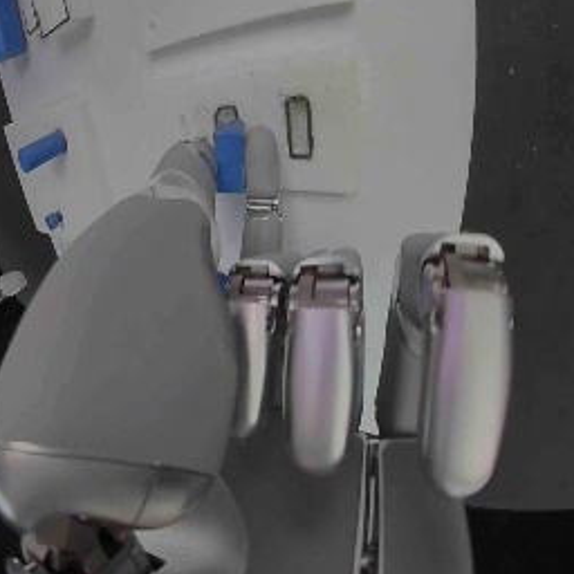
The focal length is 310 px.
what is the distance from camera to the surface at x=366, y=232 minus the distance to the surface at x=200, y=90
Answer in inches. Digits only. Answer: 1.0
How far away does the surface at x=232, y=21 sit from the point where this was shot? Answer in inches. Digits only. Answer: 4.4
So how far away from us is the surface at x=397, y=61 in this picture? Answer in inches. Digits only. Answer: 4.5
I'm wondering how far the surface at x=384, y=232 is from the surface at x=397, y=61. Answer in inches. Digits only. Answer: 2.6
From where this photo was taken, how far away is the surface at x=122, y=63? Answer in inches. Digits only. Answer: 5.7
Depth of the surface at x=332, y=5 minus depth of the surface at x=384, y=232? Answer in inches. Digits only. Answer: -1.9
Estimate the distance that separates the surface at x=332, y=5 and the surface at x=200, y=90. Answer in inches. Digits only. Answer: 2.9
